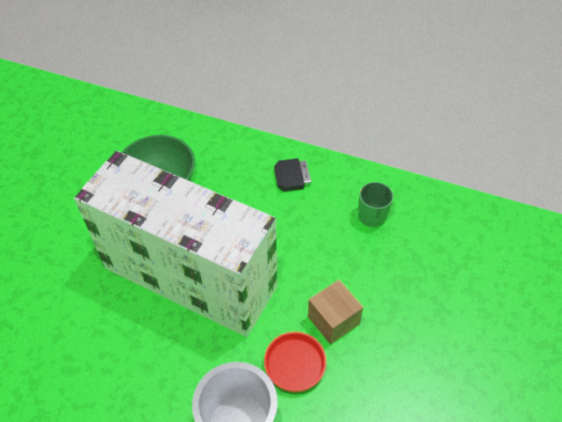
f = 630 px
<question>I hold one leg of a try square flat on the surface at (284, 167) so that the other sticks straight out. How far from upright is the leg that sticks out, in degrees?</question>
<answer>0</answer>
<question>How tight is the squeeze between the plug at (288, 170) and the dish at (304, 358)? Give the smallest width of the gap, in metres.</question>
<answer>0.169</answer>
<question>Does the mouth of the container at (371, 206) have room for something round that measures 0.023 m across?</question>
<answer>yes</answer>
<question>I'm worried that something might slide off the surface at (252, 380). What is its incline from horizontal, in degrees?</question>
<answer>87</answer>
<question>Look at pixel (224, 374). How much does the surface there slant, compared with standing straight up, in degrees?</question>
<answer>3</answer>
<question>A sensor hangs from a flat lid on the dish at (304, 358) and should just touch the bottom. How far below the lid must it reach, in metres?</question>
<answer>0.009</answer>
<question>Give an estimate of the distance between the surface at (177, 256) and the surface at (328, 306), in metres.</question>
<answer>0.144</answer>
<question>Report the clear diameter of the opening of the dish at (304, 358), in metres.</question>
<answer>0.051</answer>
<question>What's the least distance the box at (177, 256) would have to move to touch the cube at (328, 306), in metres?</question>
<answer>0.040</answer>
